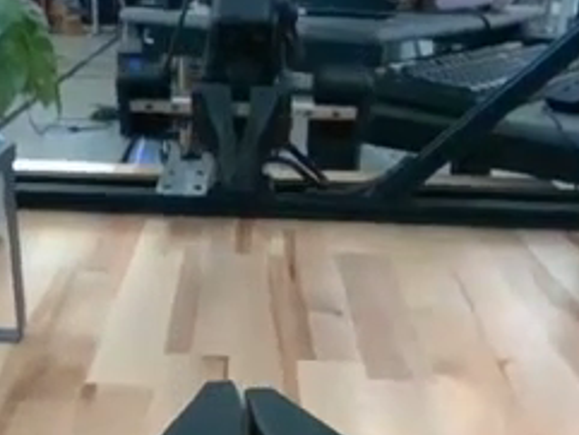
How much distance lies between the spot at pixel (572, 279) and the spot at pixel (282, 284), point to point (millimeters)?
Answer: approx. 197 mm
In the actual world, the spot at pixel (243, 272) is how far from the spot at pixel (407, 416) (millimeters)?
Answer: approx. 177 mm
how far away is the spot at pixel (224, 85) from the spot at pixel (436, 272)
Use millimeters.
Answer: approx. 200 mm
